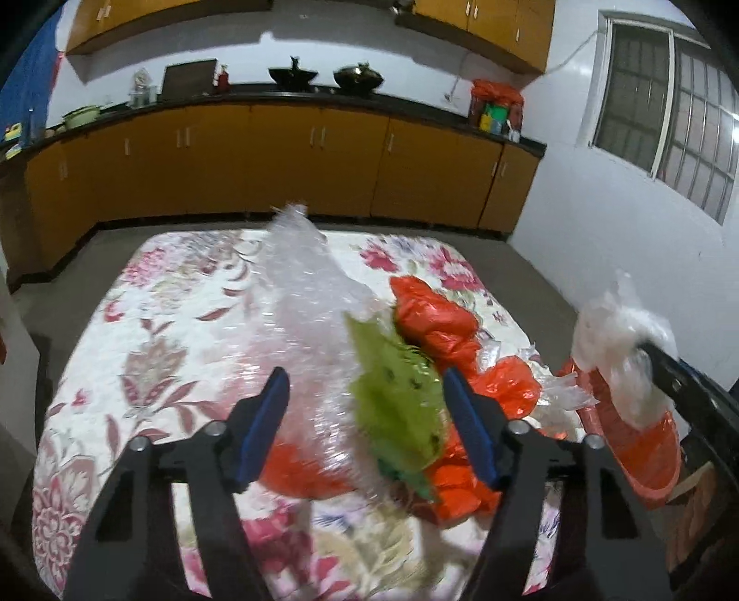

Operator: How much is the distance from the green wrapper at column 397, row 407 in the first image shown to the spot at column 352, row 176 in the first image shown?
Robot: 1.57 m.
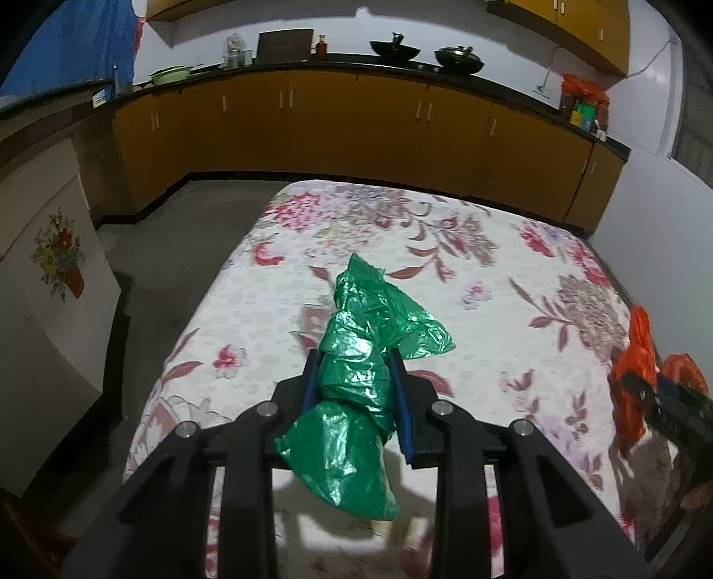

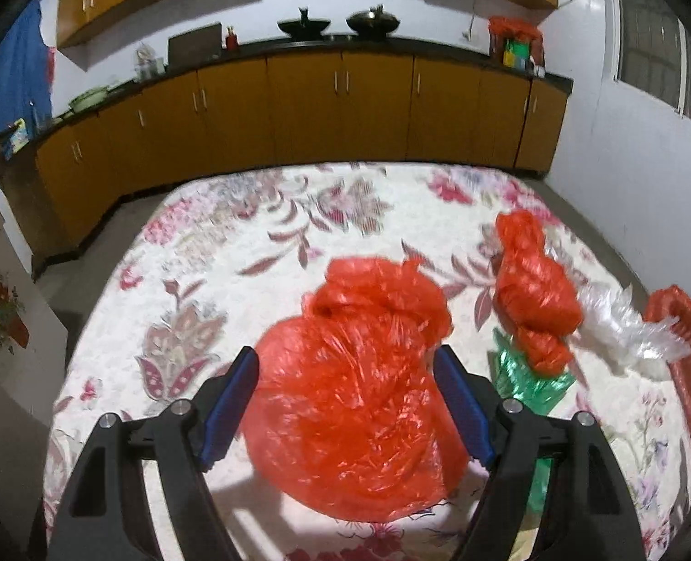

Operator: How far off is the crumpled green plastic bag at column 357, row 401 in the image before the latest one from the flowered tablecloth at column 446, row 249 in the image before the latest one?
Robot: 0.26 m.
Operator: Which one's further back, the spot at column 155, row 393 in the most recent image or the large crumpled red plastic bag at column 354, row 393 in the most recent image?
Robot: The spot at column 155, row 393 in the most recent image.
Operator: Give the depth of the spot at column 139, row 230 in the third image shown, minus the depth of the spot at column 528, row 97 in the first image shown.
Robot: -0.37 m.
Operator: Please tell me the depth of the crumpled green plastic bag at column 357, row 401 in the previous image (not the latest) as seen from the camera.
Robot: 0.08 m.
